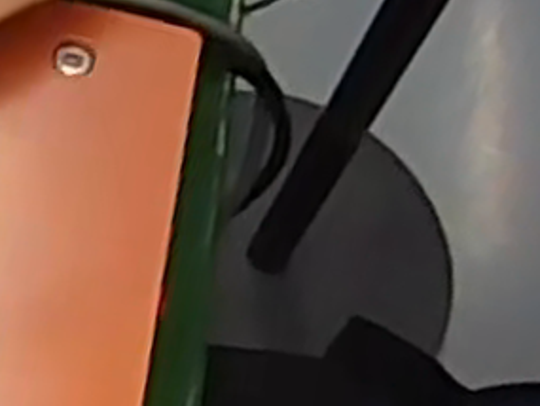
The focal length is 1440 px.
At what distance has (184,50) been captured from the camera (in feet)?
1.097

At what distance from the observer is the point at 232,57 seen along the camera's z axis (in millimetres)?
467

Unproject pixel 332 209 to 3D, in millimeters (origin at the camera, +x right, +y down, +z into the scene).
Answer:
(54, 6, 1265)

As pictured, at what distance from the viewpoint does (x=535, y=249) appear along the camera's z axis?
141.6 cm

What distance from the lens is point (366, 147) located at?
4.097 feet

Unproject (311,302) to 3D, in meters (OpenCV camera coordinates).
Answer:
(0.036, 0.088, 1.281)

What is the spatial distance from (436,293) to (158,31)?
978 mm

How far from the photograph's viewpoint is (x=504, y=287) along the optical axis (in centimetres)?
141.8

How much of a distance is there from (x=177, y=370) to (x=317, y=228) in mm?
854

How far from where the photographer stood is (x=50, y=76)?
12.64 inches

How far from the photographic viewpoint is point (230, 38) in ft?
1.527

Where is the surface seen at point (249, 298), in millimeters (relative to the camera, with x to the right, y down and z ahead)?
(-19, 84, 1271)

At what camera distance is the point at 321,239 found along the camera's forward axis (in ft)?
4.169

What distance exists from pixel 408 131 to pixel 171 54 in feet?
3.473

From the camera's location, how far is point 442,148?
4.550 ft
